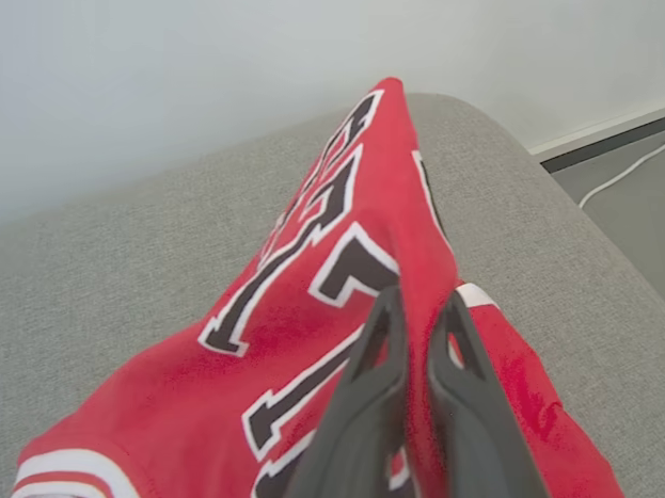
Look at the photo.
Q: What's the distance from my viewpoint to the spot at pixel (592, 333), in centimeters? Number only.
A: 28.7
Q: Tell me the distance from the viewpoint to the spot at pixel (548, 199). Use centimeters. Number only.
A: 36.1
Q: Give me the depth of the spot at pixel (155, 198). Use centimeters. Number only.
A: 41.0
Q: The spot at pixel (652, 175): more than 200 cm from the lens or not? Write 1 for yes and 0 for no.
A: 0
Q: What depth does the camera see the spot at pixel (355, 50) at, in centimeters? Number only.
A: 54.9
